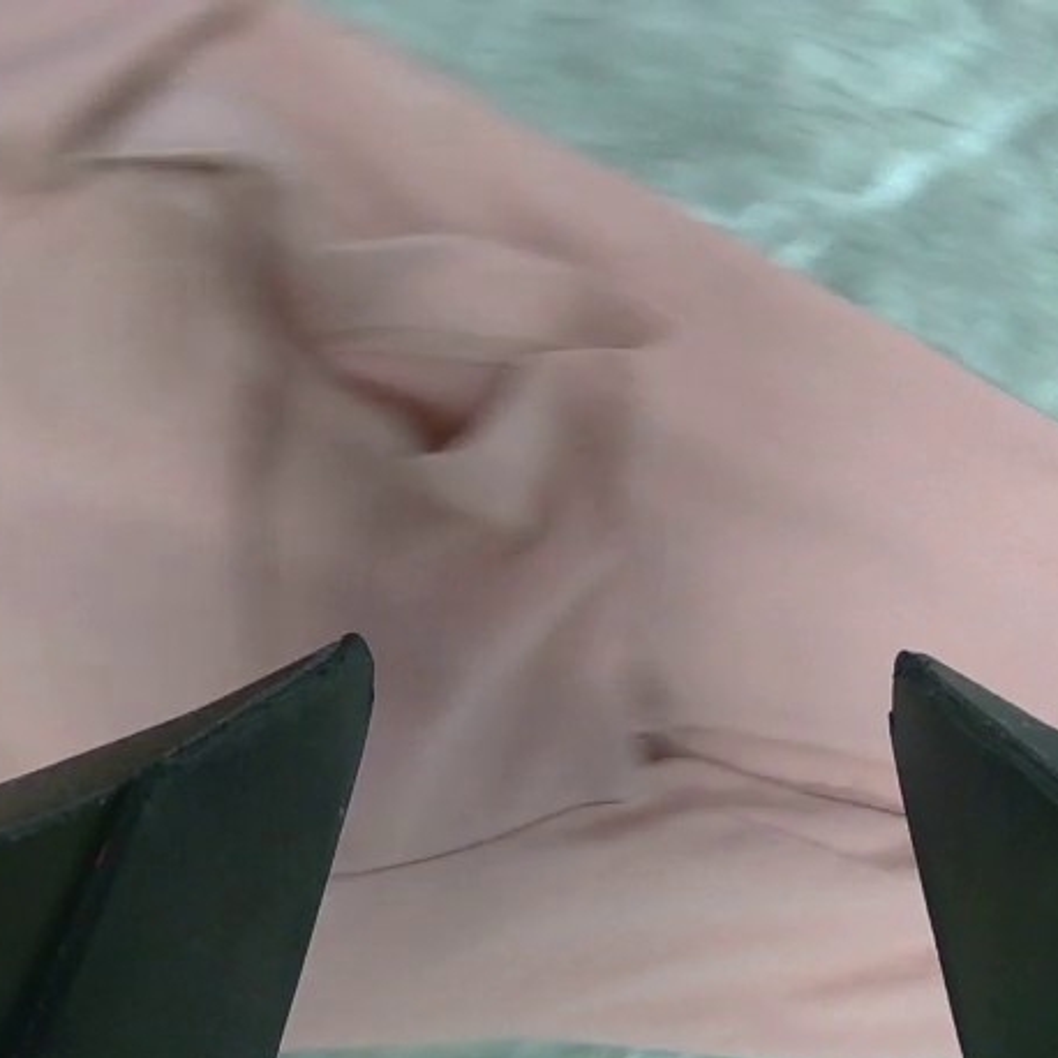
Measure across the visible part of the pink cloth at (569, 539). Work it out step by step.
Physical size ≈ 24.7 cm
Edges: (286, 1045), (735, 245)
Apparent size = √((735 - 286)² + (1045 - 245)²) = 917 px
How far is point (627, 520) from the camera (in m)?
0.250
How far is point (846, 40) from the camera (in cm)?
24.9
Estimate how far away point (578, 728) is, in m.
0.256
